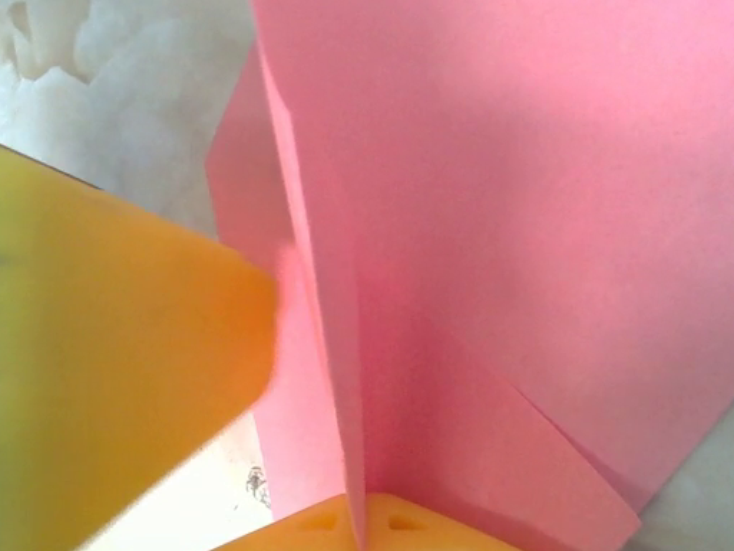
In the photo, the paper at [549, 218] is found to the right of the gripper.
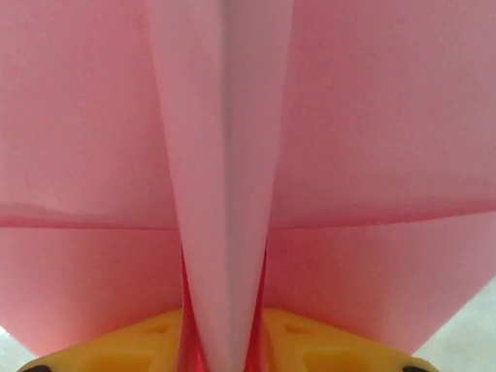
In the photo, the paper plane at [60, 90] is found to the left of the gripper.
